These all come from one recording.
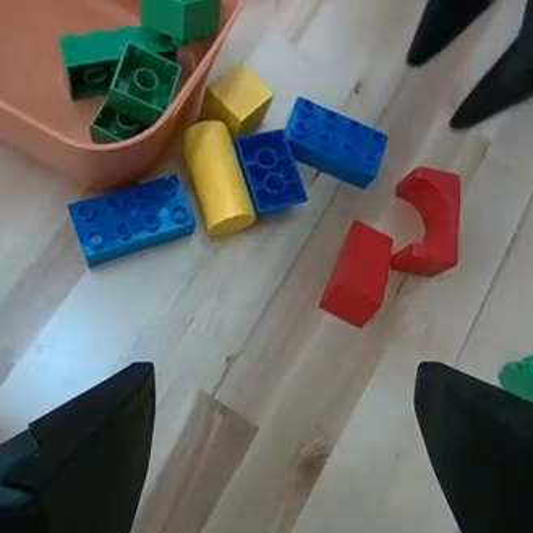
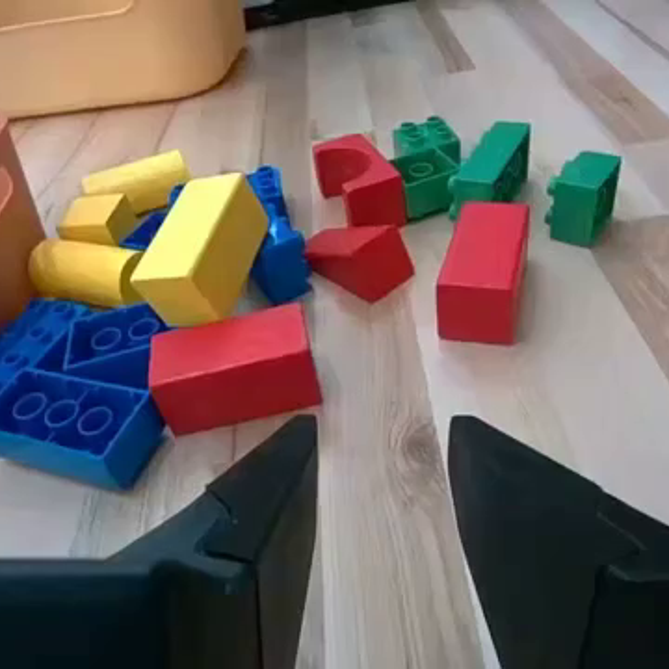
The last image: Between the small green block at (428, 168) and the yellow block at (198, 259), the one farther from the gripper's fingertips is the small green block.
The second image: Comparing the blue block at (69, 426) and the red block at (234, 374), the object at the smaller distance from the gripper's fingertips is the red block.
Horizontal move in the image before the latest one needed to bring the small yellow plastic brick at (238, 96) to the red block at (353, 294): right.
